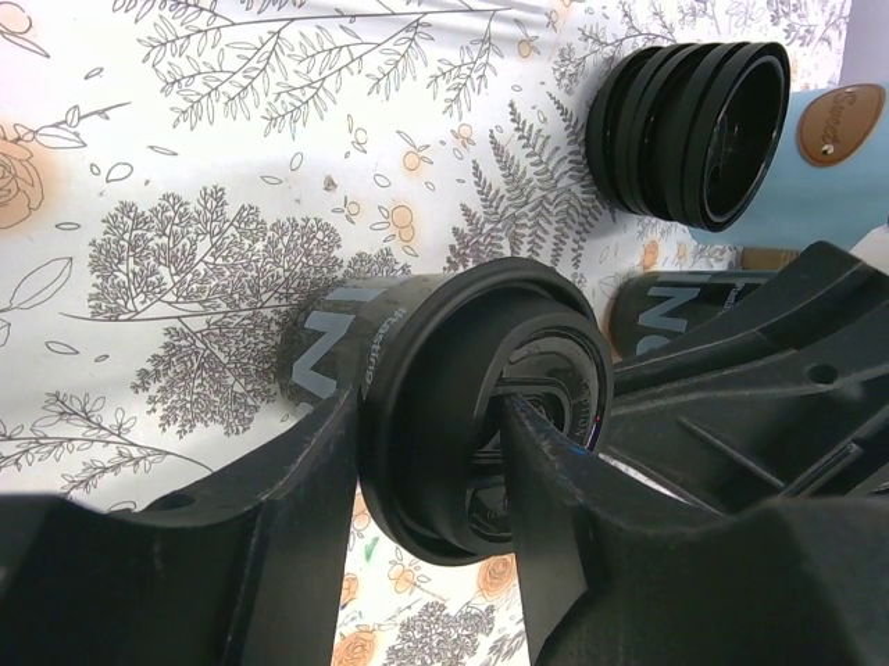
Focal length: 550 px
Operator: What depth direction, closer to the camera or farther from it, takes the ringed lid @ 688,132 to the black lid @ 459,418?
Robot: closer
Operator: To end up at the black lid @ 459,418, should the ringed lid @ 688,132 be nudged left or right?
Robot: left
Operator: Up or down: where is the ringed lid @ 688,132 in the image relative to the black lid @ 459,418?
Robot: up
